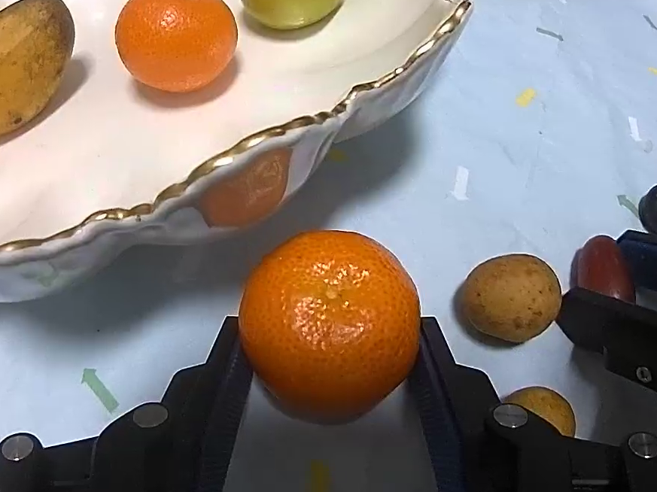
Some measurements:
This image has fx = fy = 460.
**Question:** between the large orange mandarin at pixel (x=328, y=310) and the white scalloped bowl which is further from camera
Tell me briefly.
**Answer:** the white scalloped bowl

**Question:** Quick one: is the large orange mandarin at pixel (x=328, y=310) under 24 mm wide?
**Answer:** No.

**Question:** The white scalloped bowl at pixel (x=115, y=167) to the large orange mandarin at pixel (x=328, y=310), how far? In millimetres, please. Answer in a sentence.
**Answer:** It's about 101 mm.

